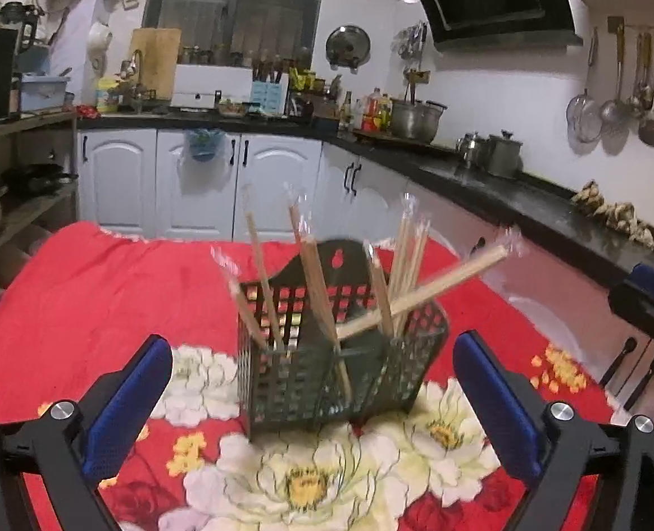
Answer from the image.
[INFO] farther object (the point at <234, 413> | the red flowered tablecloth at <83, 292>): The red flowered tablecloth at <83, 292>.
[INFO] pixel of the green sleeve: Not in frame.
